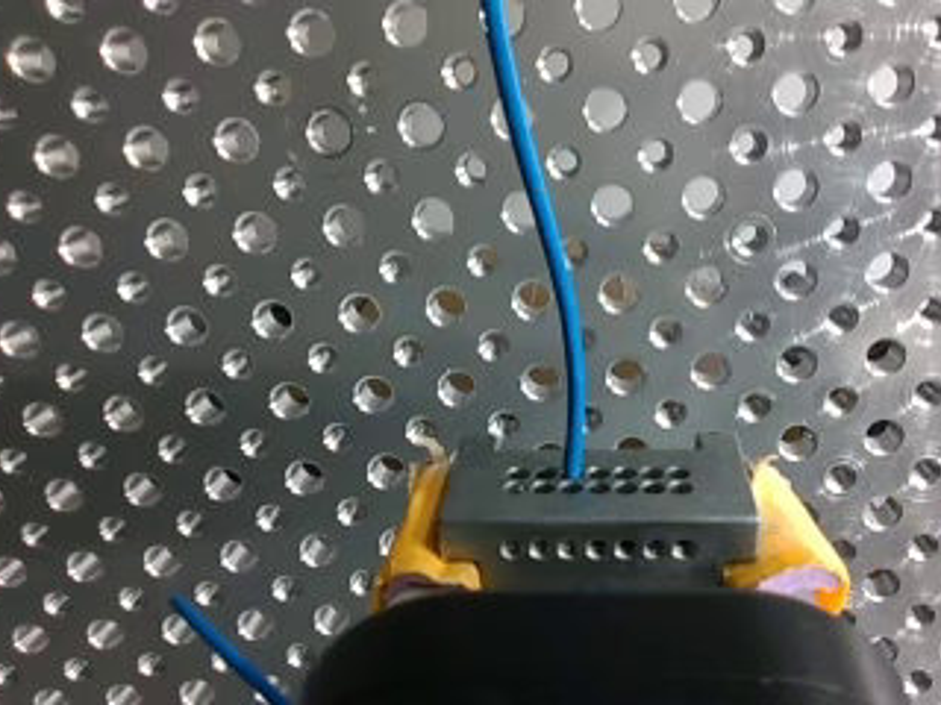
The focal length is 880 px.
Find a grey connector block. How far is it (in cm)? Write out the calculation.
Position in the image: (642, 527)
Endpoints: (442, 515), (756, 511)
Span in the image = sqrt((756 - 442)**2 + (515 - 511)**2) = 314 px
True span ~ 4.1 cm
Depth = focal length * true span / span in the image = 880 * 4.1 / 314 = 11.5 cm
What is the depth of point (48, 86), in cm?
18.8
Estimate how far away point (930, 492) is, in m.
0.216
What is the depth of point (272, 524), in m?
0.222
